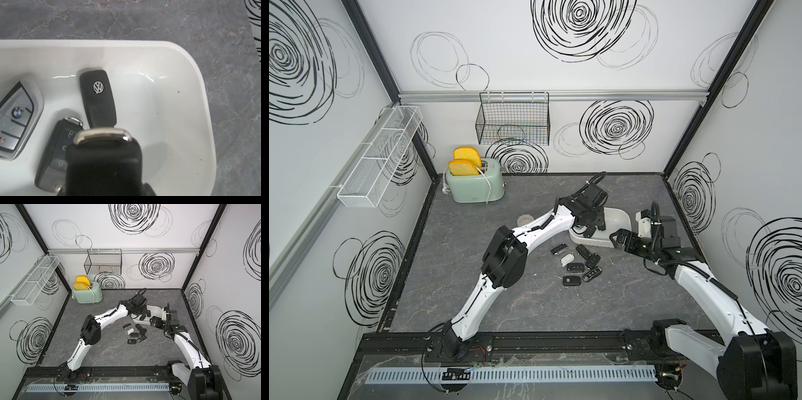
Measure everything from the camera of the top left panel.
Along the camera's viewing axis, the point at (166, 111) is 25 cm out.
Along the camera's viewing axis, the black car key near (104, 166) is 7 cm out.
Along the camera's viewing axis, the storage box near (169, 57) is 21 cm out.
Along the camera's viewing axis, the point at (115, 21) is 24 cm out.
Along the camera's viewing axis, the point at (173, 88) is 23 cm out.
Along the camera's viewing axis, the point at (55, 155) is 17 cm out.
